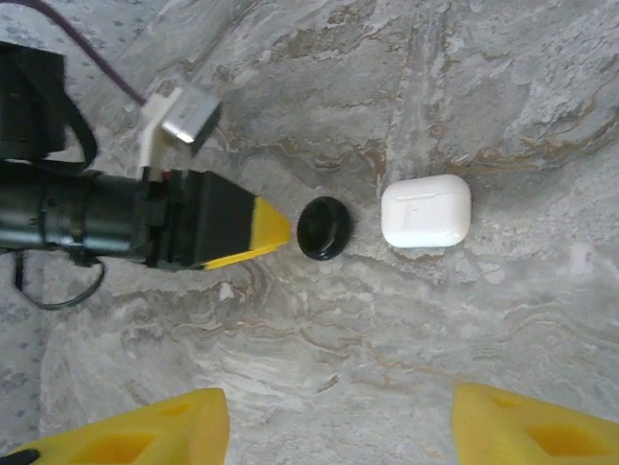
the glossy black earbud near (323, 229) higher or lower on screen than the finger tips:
Higher.
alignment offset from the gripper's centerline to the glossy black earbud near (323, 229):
Left 9 millimetres, down 42 millimetres.
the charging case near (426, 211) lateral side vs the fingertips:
Right.
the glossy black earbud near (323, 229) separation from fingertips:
215 millimetres.
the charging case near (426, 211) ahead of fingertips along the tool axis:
169 millimetres.
